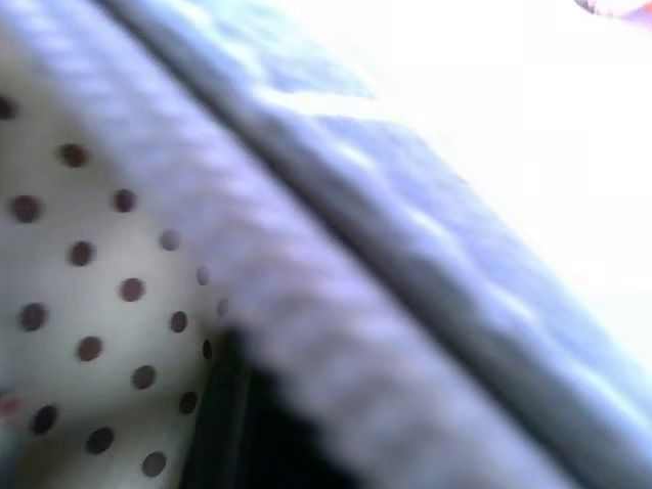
### depth from camera for the surface at (324, 175)
(a) 16 mm
(b) 127 mm
(c) 32 mm
(d) 64 mm
d

### Say the depth of the surface at (184, 161).
(a) 121 mm
(b) 68 mm
b

### Tell me the distance from the viewpoint to the surface at (323, 273).
(a) 16 mm
(b) 31 mm
(c) 116 mm
(d) 60 mm
d

### Say the depth of the surface at (631, 374).
(a) 68 mm
(b) 34 mm
a

### So how far away from us is the surface at (215, 213) in this picture?
(a) 66 mm
(b) 130 mm
(c) 256 mm
(d) 505 mm
a

### Quick one: depth of the surface at (395, 243)?
(a) 61 mm
(b) 115 mm
a

